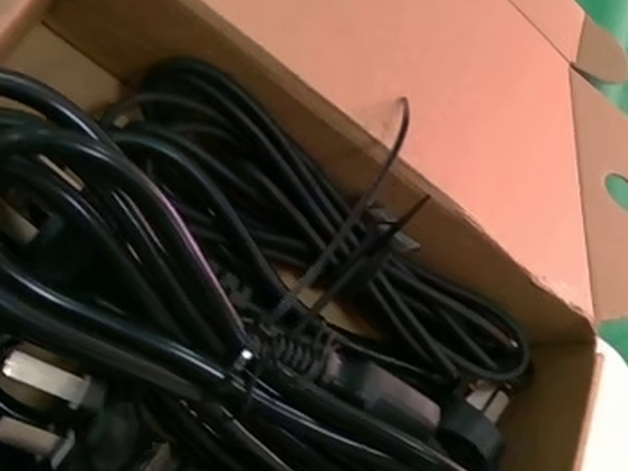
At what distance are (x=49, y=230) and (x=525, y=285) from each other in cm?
17.4

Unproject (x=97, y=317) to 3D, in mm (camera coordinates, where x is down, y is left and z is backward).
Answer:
(19, 50, -169)

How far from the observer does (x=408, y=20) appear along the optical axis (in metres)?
0.282

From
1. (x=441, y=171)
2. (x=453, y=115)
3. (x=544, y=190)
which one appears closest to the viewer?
(x=441, y=171)

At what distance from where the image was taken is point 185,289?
0.182m

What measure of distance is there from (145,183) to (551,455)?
0.188m

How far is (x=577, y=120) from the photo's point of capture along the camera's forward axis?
1.161 feet

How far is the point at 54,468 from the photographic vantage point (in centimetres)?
20.8

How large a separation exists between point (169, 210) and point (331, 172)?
0.083 m

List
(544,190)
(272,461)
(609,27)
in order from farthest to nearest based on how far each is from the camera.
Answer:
(609,27), (544,190), (272,461)

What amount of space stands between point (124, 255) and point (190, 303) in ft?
0.067

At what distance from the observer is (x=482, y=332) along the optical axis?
0.271 m

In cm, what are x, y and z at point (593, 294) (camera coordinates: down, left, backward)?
(2.5, -11.6, -28.7)

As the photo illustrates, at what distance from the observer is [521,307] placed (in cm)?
28.2

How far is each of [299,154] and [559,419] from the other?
0.147 m

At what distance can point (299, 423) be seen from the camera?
0.191 meters

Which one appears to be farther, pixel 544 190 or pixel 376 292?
pixel 544 190

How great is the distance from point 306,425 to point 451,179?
108mm

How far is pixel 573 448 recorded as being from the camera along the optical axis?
0.264m

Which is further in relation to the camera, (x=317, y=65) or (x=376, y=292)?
(x=376, y=292)

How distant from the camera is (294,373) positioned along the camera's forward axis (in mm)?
192

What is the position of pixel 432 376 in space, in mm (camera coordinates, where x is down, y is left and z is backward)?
(53, -45, -268)

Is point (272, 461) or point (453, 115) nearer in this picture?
point (272, 461)
